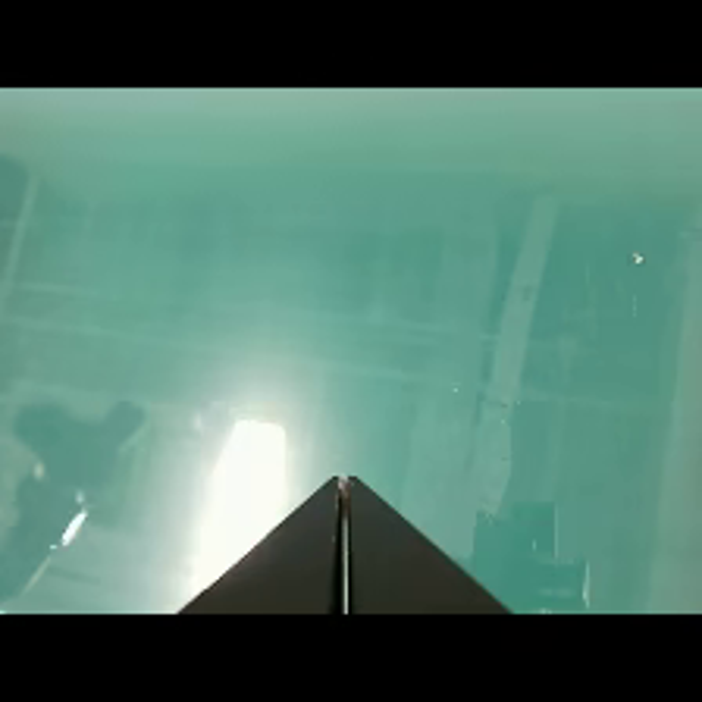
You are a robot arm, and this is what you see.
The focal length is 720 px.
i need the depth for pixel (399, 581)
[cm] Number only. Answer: 11.5
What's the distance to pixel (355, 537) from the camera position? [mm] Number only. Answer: 136
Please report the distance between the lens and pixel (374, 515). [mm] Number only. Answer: 144
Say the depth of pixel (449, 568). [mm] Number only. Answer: 120
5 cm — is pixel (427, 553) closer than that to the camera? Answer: No.
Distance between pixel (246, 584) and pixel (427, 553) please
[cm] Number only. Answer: 3.4
